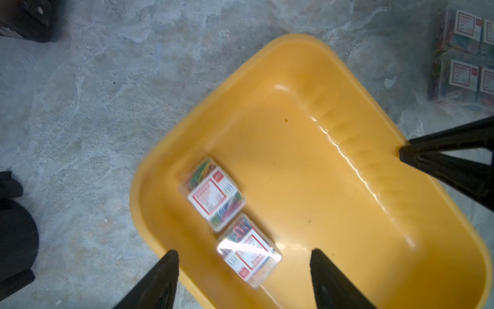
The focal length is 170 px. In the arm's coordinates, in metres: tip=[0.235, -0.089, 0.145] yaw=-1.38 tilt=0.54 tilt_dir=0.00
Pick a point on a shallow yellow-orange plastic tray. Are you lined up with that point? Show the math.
Shallow yellow-orange plastic tray: at (290, 125)
Where the gripper would land: (233, 208)
Error right in the picture ≈ 0.081 m
Error up in the picture ≈ 0.101 m
Picture right, in the arm's axes = (cos(yaw), sin(yaw)) = (cos(-1.38), sin(-1.38)) = (0.190, -0.982)
Picture up, in the arm's axes = (-sin(yaw), cos(yaw)) = (0.982, 0.190)
Move = error right × picture right + error up × picture up = 0.081 × (0.190, -0.982) + 0.101 × (0.982, 0.190) = (0.115, -0.060) m
Goal = tip + move = (0.235, -0.089) + (0.115, -0.060) = (0.350, -0.149) m
Distance to move = √(0.115² + (-0.060)²) = 0.130 m
Lined up (within 0.02 m)? 0.130 ≥ 0.02, so no
